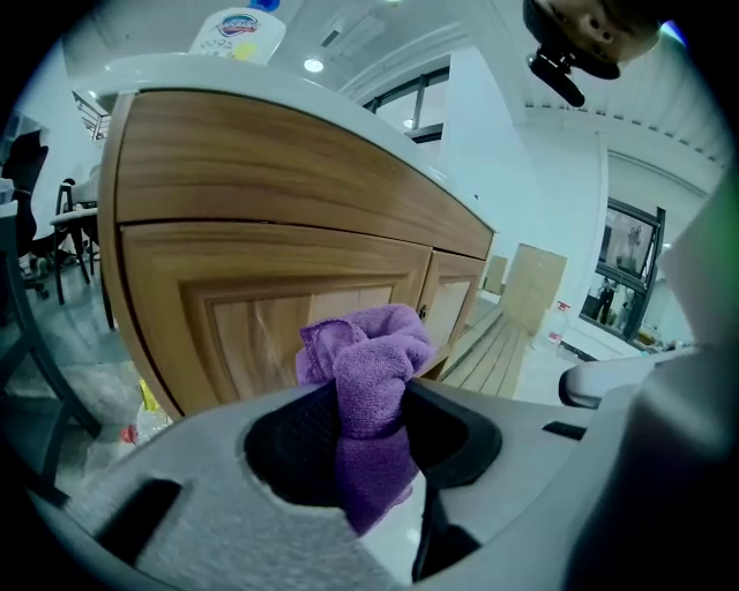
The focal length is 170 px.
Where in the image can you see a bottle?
(236, 29)

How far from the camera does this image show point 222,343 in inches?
3.98

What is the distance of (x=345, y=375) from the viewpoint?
0.297 ft

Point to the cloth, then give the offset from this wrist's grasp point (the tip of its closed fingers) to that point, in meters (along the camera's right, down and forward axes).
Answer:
(370, 374), offset (-0.007, -0.009, -0.020)

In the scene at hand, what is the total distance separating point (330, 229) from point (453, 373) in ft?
3.00

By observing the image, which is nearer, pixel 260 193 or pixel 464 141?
pixel 260 193

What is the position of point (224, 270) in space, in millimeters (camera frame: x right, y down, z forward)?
(-85, -13, 85)

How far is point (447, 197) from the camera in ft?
0.63

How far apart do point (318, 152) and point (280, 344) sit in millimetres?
145

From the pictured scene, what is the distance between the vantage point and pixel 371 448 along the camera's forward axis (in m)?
0.08

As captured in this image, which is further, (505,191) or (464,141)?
(464,141)

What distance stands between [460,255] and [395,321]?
8.93 inches

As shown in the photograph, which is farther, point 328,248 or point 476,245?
point 476,245

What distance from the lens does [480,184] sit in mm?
1921

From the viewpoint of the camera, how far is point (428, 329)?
304 mm

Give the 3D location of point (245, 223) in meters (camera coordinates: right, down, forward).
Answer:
(-0.070, -0.040, 0.083)

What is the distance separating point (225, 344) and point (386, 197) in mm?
171

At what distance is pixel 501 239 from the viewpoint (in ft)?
6.10

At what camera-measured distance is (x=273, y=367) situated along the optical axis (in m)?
0.14

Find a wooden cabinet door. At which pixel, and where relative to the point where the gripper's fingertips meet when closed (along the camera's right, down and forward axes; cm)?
(248, 323), offset (-9.5, -3.1, 0.1)
